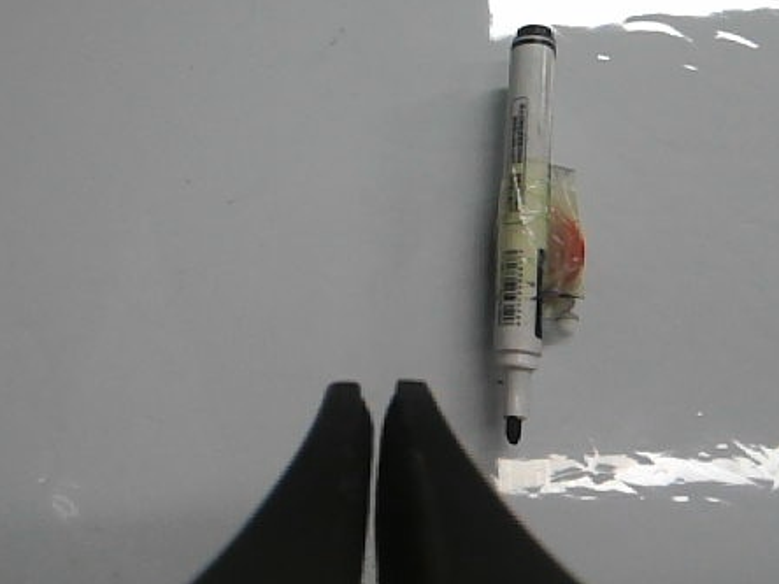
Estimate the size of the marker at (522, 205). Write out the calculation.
Physical span ≈ 13.3 cm
Edge pixels: (512, 442), (531, 25)
Apparent span = √((531 - 512)² + (442 - 25)²) = 417 px
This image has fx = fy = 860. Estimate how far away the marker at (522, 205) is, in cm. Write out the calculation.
Distance from the camera = focal length · physical span / apparent span = 860 · 13.3 / 417 = 27.4 cm
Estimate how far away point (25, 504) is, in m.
0.274
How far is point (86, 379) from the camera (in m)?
0.285
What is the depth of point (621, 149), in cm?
30.0
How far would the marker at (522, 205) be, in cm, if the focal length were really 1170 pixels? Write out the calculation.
Distance from the camera = focal length · physical span / apparent span = 1170 · 13.3 / 417 = 37.3 cm
